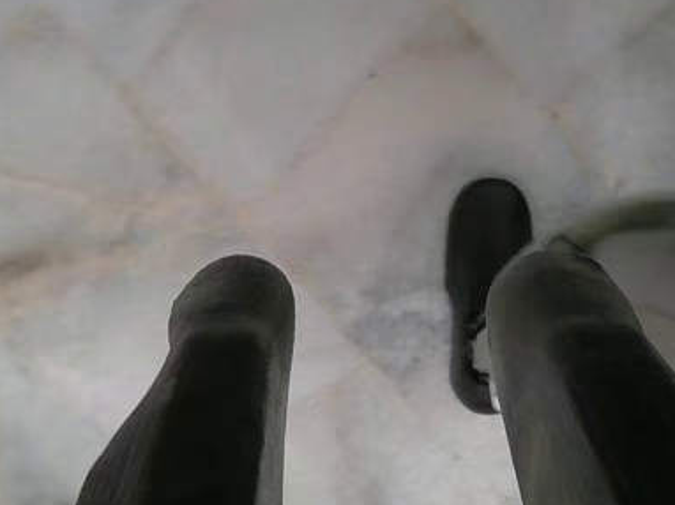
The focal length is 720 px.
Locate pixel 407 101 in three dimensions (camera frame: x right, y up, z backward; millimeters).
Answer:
(56, 122, -581)

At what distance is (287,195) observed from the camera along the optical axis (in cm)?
59.7

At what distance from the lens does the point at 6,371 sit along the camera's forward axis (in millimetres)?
631

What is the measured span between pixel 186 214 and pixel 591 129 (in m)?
0.339

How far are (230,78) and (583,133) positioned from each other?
0.951ft

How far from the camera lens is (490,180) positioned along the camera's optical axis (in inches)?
22.95

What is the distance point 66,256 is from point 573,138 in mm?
435

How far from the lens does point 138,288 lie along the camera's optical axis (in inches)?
24.21

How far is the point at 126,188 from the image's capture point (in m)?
0.605

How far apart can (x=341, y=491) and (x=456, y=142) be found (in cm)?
31.5

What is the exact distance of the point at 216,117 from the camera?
593 mm

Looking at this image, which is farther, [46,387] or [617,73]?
[46,387]

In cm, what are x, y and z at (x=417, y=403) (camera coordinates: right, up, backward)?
(6.8, -12.9, -60.9)

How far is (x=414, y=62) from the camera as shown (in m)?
0.577

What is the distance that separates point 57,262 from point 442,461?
0.373 m

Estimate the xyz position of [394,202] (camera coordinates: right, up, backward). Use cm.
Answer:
(4.7, 4.1, -59.1)

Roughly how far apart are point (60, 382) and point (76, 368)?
2.0 cm

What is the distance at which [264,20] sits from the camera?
1.906ft

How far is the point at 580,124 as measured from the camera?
1.887 feet
